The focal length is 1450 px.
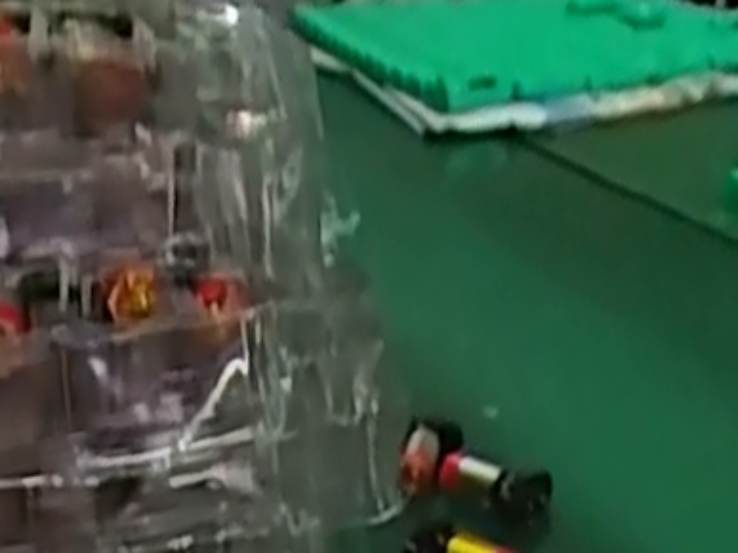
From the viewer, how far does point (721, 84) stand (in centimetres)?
133.9

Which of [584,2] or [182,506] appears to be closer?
[182,506]

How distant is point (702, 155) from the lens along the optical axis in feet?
4.08

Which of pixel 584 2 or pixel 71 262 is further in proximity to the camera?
pixel 584 2

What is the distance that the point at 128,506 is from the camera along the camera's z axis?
0.32 meters

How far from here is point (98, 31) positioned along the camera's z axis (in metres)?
0.33

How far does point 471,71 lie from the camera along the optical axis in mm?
1438

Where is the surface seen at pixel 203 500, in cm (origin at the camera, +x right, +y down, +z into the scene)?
(-3.8, 5.1, 32.8)

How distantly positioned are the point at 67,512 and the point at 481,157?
3.070ft

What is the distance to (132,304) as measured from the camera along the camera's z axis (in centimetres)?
33.1

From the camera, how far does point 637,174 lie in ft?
4.03

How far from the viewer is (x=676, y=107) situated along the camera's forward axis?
131.5cm

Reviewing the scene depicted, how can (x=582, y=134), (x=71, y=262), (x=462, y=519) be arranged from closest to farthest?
(x=71, y=262) < (x=462, y=519) < (x=582, y=134)

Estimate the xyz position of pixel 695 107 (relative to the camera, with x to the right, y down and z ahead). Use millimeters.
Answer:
(281, -146, 1294)

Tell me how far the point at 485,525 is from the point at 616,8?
111.6 cm

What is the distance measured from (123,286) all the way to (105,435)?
0.127 ft

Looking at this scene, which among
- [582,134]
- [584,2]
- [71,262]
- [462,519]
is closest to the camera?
[71,262]

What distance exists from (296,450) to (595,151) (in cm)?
93.8

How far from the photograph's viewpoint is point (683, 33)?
165.4 centimetres

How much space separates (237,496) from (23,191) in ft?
0.28

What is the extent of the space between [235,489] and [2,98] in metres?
0.11

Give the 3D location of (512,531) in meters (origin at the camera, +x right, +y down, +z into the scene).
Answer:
(0.063, 0.113, 0.652)

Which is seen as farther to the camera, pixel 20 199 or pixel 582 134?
pixel 582 134
